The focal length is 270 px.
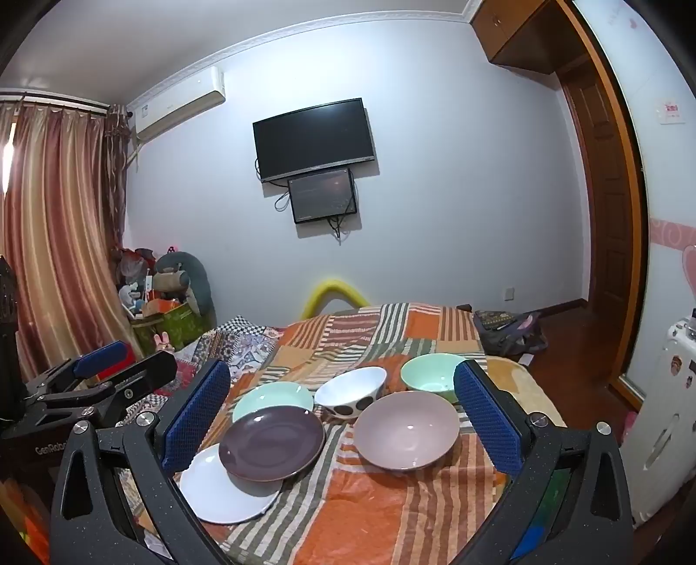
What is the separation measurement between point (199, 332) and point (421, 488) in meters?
1.784

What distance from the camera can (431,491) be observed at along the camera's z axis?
260 millimetres

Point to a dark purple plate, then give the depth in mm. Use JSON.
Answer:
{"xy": [272, 443], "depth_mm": 401}

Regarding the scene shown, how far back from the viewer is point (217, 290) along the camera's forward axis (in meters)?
1.826

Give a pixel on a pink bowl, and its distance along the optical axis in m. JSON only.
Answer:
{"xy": [407, 430], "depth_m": 0.382}

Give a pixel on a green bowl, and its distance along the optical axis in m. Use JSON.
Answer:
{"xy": [433, 376], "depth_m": 0.499}

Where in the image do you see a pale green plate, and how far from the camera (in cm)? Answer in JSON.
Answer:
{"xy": [272, 398], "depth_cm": 56.7}

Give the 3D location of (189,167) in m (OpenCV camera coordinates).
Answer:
(-1.121, -0.903, 1.614)

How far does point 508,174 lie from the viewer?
1.459 m

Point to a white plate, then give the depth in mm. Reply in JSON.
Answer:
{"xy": [222, 491], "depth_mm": 317}

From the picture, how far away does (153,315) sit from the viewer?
139.5cm

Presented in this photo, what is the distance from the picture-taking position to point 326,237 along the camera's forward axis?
5.509 ft

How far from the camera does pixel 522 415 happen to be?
0.072 meters

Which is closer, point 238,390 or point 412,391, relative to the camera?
point 412,391

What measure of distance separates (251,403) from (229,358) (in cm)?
55.4

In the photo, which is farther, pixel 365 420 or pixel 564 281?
pixel 564 281

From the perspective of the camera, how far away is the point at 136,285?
61.67 inches

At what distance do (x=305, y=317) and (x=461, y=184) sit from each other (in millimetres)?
1357

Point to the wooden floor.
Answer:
(579, 348)

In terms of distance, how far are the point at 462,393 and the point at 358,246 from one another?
160.2 cm

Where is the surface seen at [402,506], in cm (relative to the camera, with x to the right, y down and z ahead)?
(8.0, 28.0, 25.5)

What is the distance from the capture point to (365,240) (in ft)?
5.462

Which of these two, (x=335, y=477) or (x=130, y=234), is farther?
(x=130, y=234)
